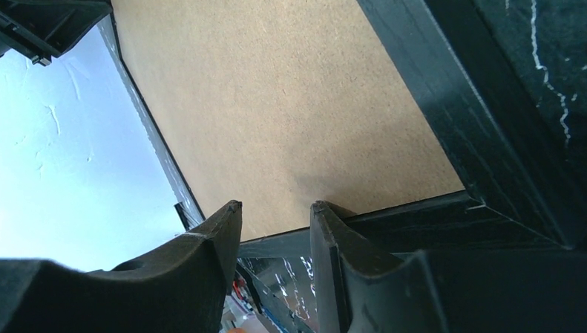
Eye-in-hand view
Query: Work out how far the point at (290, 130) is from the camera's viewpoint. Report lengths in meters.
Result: around 0.15 meters
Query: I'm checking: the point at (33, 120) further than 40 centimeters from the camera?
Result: yes
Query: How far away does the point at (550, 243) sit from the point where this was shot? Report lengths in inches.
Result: around 3 inches
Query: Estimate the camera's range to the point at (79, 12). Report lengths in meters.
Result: around 0.35 meters
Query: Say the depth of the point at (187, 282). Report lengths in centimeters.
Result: around 7 centimeters
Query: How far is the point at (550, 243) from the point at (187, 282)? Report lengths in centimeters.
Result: around 8 centimeters
